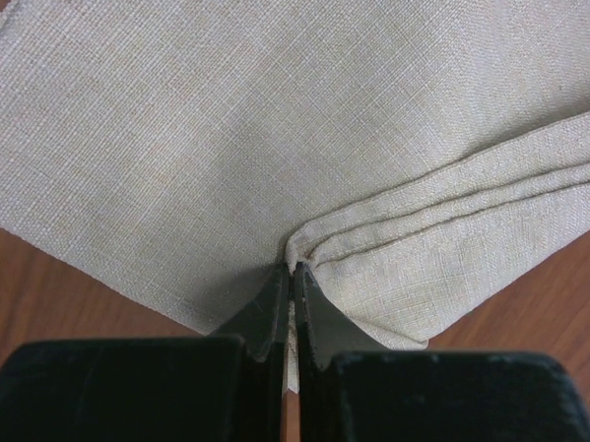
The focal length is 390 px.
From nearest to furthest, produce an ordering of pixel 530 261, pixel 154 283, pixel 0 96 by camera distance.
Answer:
pixel 0 96, pixel 154 283, pixel 530 261

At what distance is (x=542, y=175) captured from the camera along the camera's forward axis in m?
0.15

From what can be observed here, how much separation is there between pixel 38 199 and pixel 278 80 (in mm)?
85

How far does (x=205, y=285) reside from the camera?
5.75 inches

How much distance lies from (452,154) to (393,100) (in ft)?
0.11

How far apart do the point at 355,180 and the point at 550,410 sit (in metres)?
0.12

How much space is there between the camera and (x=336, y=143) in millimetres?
138

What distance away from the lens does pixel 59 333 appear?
14.0 centimetres

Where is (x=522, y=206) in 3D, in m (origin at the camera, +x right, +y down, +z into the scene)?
(0.092, -0.006, 0.156)

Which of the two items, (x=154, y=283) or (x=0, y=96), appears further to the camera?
(x=154, y=283)

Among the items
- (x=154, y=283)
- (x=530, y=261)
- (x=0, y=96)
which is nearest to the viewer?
(x=0, y=96)

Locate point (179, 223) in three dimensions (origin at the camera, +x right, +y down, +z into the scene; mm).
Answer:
(-40, 1, 136)

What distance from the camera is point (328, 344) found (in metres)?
0.08

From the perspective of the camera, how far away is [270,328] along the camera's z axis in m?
0.09

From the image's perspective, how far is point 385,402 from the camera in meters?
0.03

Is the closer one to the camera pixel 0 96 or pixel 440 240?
pixel 0 96

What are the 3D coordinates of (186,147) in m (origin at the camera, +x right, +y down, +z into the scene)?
(-0.036, -0.024, 0.127)

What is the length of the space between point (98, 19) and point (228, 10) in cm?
3.6

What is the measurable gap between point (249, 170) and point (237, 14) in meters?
0.05

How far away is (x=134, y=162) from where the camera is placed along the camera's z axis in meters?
0.12

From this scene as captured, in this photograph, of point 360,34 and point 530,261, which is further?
point 530,261

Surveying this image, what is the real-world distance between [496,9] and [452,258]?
9.2cm

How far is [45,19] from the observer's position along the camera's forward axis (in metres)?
0.10
